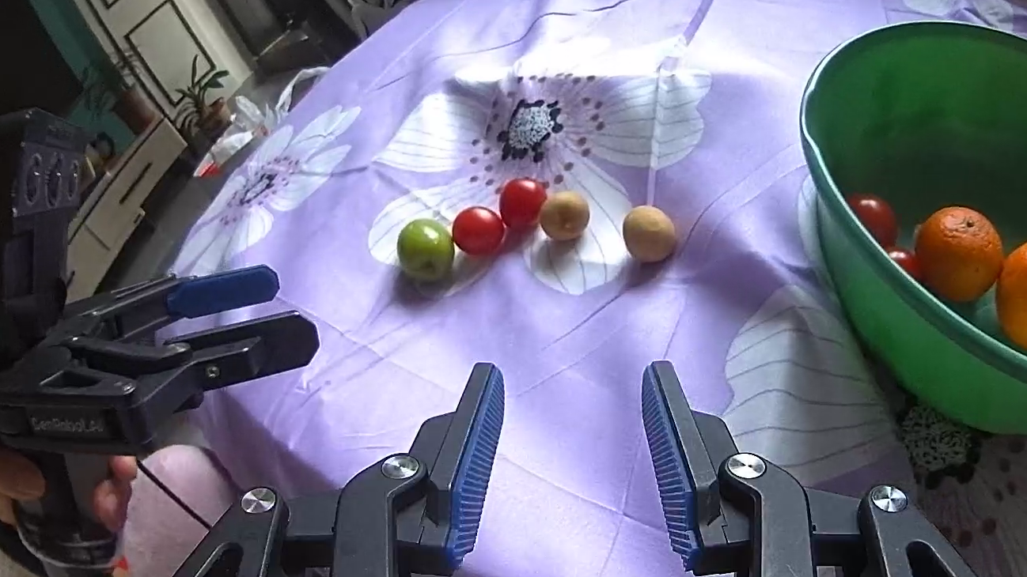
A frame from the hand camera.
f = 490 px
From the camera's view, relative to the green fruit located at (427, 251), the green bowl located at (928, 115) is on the right.
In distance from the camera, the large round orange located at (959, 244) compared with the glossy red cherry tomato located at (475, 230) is closer.
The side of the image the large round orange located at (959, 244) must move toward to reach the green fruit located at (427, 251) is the left.
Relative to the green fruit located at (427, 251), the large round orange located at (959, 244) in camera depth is closer.
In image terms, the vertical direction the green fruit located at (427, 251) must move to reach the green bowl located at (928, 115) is up.
